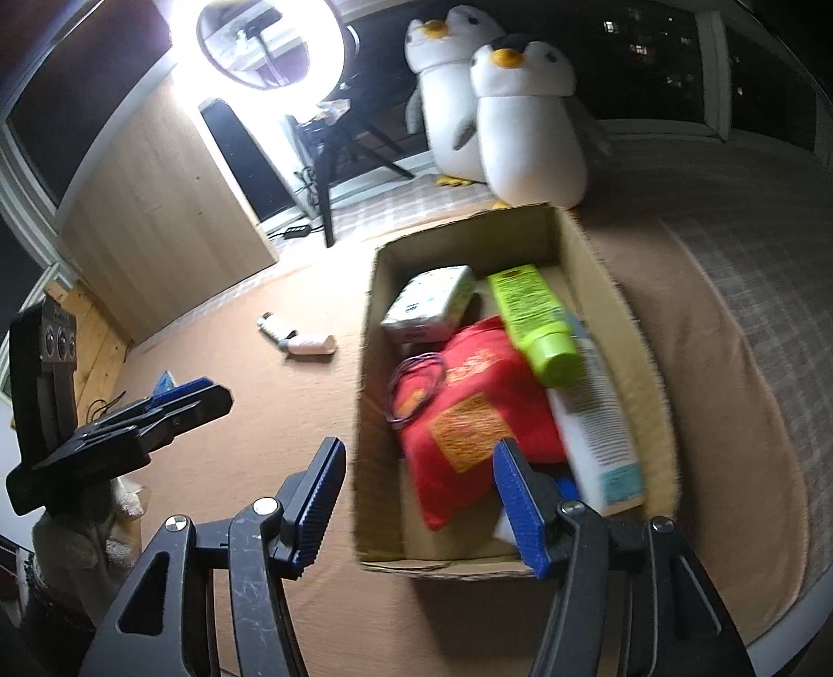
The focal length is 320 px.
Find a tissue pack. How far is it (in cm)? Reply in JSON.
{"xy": [429, 302], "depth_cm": 23.6}
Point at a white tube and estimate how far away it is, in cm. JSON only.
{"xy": [598, 422], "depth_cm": 16.3}
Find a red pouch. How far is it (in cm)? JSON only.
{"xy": [468, 416], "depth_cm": 17.6}
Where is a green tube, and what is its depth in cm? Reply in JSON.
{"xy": [536, 323], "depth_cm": 19.8}
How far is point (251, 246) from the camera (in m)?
0.463
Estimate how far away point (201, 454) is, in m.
0.316
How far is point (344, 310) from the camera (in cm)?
35.1
